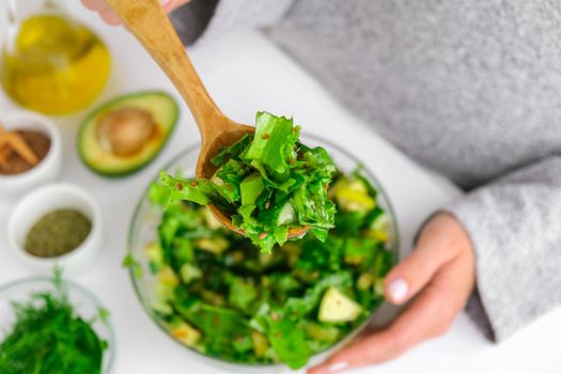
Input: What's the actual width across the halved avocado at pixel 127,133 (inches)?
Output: 2.5 in
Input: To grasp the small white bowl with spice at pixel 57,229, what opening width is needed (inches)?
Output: 3.1 in
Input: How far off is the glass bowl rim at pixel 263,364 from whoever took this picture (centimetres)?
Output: 77.8 cm
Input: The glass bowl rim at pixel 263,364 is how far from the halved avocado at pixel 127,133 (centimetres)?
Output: 23.3 cm
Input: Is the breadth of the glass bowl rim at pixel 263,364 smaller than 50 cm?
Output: yes
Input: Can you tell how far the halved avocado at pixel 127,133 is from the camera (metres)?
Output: 0.863 m
